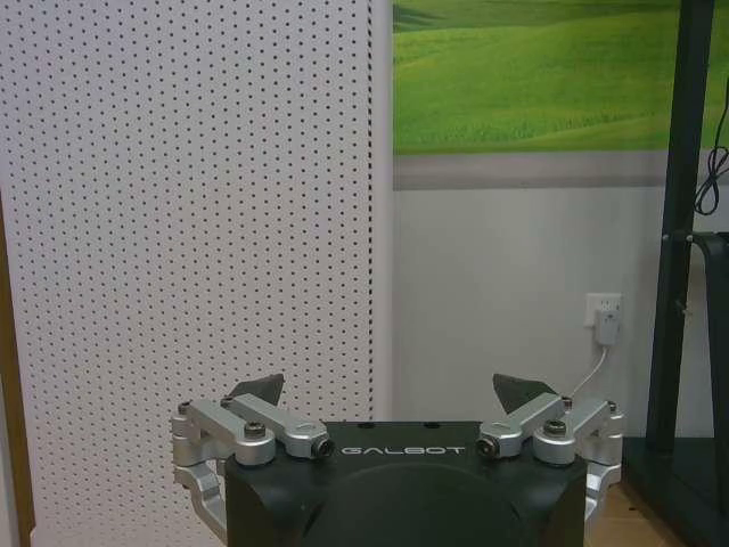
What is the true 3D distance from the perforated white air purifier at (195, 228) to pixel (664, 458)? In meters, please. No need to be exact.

~1.09 metres

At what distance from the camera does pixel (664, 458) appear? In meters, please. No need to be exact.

Close to 1.00 metres.

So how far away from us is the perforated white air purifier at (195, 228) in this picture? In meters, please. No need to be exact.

Roughly 0.60 metres.

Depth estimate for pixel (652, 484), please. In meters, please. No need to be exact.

About 0.90 metres.

